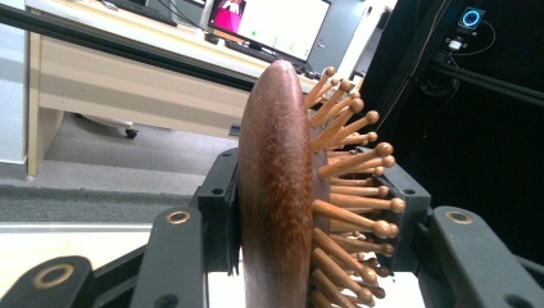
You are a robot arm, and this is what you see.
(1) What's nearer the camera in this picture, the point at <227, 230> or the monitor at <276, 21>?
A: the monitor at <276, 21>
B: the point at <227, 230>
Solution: B
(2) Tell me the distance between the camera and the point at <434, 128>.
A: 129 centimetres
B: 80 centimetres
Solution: A
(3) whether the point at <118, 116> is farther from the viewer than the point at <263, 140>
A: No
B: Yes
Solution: B
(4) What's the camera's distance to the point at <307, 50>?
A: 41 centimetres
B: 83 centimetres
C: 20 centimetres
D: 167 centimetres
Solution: D
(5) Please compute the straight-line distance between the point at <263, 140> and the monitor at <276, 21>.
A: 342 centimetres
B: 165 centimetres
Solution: B
